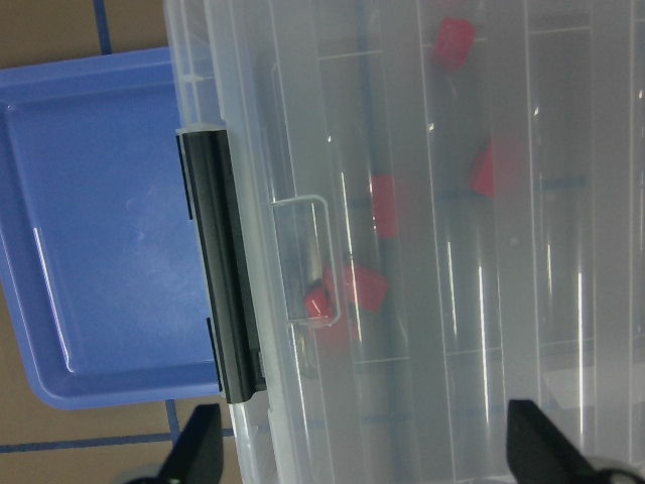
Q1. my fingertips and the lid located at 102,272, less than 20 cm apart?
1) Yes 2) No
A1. 2)

